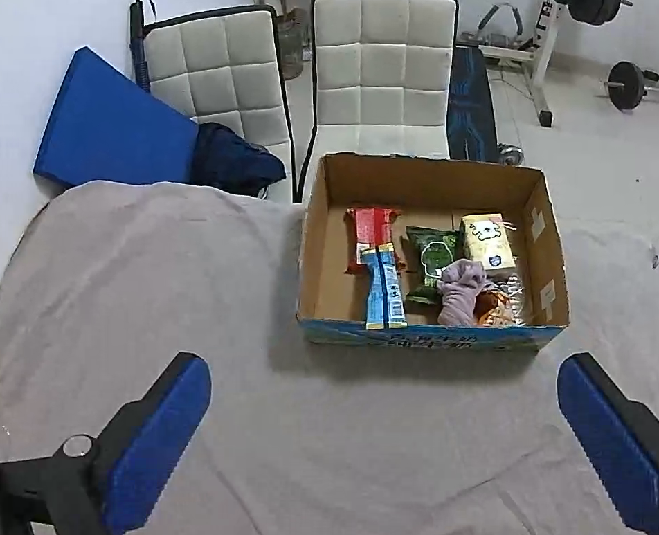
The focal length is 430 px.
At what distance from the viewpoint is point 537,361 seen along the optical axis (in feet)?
1.752

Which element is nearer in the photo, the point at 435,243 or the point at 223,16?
the point at 435,243

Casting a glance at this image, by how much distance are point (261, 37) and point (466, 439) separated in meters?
0.982

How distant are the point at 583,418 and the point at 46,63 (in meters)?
0.947

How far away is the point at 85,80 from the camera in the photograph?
0.730m

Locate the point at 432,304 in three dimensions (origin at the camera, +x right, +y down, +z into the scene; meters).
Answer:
(0.143, 0.054, 0.587)

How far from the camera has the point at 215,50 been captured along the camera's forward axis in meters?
0.973

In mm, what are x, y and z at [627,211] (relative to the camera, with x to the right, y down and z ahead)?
(1245, -217, 1471)

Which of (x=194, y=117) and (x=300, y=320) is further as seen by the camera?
(x=194, y=117)

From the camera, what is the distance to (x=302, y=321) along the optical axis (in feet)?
1.619

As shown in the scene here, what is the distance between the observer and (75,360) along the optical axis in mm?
566

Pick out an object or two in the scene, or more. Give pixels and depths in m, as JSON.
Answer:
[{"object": "red pack", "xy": [372, 232], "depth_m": 0.615}, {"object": "grey cloth", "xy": [137, 287], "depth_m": 0.628}, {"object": "yellow carton", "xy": [486, 240], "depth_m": 0.573}, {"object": "blue snack pack", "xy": [384, 291], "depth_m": 0.509}, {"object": "blue mat", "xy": [109, 128], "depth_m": 0.815}, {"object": "open cardboard box", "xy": [310, 266], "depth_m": 0.560}]

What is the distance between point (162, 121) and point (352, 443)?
85.2 cm

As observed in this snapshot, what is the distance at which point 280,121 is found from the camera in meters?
1.150

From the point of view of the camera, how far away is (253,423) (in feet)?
1.711

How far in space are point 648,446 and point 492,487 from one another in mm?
477

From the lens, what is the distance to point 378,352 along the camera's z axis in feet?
1.842

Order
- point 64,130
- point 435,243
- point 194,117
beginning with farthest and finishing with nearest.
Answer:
point 194,117, point 64,130, point 435,243
